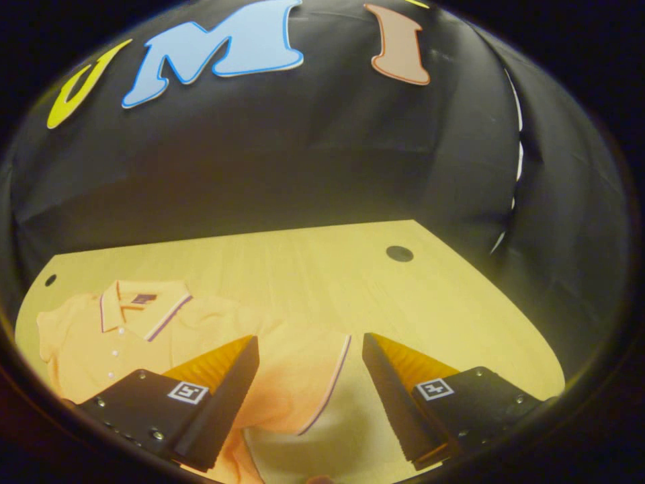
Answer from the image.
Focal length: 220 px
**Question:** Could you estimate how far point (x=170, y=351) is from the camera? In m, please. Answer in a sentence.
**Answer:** The distance from the camera to point (x=170, y=351) is 0.172 meters.

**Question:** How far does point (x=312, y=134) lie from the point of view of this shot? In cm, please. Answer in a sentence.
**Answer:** The camera is separated from point (x=312, y=134) by 33.9 centimeters.

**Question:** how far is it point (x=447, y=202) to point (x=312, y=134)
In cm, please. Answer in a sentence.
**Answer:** Going straight from point (x=447, y=202) to point (x=312, y=134) covers 37.1 centimeters.

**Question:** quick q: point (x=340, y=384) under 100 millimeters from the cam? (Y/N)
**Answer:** N

